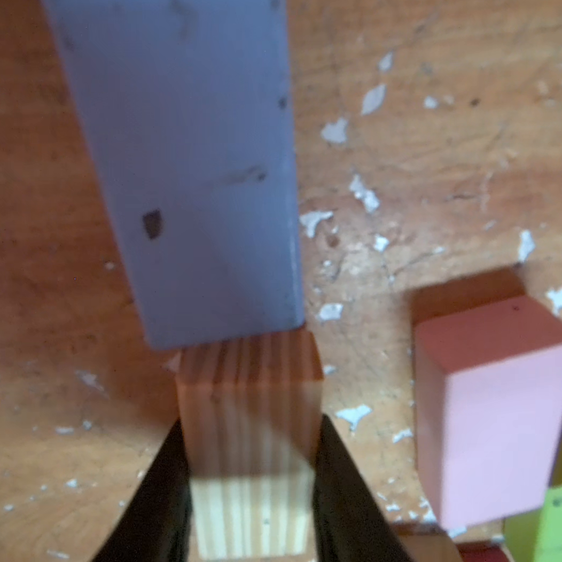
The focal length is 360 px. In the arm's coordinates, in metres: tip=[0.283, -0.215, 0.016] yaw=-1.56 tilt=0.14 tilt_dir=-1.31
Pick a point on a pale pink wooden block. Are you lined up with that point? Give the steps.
Pale pink wooden block: pixel (496, 356)
Where the gripper would land: (250, 434)
Error right in the picture ≈ 0.050 m
Error up in the picture ≈ 0.030 m
Picture right, in the arm's axes = (cos(yaw), sin(yaw)) = (cos(-1.56), sin(-1.56)) = (0.011, -1.000)
Picture up, in the arm's axes = (-sin(yaw), cos(yaw)) = (1.000, 0.011)
Move = error right * picture right + error up * picture up = 0.050 * (0.011, -1.000) + 0.030 * (1.000, 0.011) = (0.031, -0.050) m
New position = tip + move = (0.283, -0.215) + (0.031, -0.050) = (0.314, -0.265) m
Distance to move = sqrt(0.031^2 + (-0.050)^2) = 0.059 m
Lined up (within 0.02 m)? 0.059 >= 0.02, so no
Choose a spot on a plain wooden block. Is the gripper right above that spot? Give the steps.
Plain wooden block: pixel (250, 431)
Where the gripper would land: (250, 434)
Error right in the picture ≈ -0.002 m
Error up in the picture ≈ 0.017 m
Picture right, in the arm's axes = (cos(yaw), sin(yaw)) = (cos(-1.56), sin(-1.56)) = (0.011, -1.000)
Picture up, in the arm's axes = (-sin(yaw), cos(yaw)) = (1.000, 0.011)
Move = error right * picture right + error up * picture up = -0.002 * (0.011, -1.000) + 0.017 * (1.000, 0.011) = (0.017, 0.002) m
New position = tip + move = (0.283, -0.215) + (0.017, 0.002) = (0.300, -0.213) m
Distance to move = sqrt(0.017^2 + 0.002^2) = 0.017 m
Lined up (within 0.02 m)? 0.017 < 0.02, so yes
